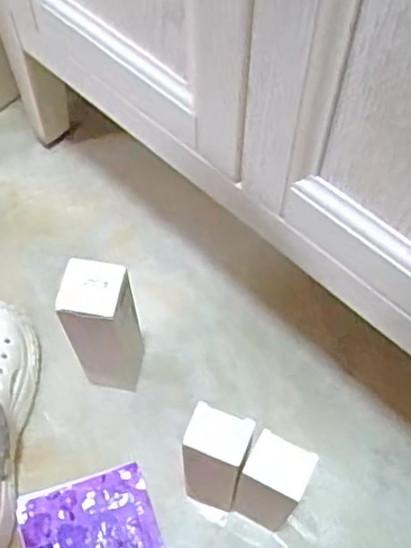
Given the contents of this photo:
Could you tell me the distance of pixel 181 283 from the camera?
719 mm

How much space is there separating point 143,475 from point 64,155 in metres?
0.411

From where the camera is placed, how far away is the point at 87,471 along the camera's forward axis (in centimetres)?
62.4

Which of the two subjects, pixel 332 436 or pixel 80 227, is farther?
pixel 80 227

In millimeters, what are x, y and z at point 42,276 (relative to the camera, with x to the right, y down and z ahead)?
(-179, 3, 701)

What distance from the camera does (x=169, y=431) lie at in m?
0.636

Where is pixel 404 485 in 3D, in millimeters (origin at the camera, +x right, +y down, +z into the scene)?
(188, 200, 610)

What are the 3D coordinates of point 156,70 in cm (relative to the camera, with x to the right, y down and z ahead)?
(-3.7, -15.3, 49.7)

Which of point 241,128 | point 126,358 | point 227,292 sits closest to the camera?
point 241,128

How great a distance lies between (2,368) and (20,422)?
0.218 ft

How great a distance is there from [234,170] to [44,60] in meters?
0.265

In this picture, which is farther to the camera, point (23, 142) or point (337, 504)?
point (23, 142)

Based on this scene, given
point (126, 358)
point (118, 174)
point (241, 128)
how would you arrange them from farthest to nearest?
point (118, 174) → point (126, 358) → point (241, 128)

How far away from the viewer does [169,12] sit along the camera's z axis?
464 millimetres

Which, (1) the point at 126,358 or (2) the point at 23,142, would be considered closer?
(1) the point at 126,358

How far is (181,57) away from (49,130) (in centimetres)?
36.5

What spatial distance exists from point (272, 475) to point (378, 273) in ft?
0.541

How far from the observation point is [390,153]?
386 mm

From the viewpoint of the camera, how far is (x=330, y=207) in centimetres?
45.7

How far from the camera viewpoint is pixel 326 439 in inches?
24.93

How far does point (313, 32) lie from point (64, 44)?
30.3cm

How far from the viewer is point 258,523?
59.0cm

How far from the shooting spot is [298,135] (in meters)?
0.431
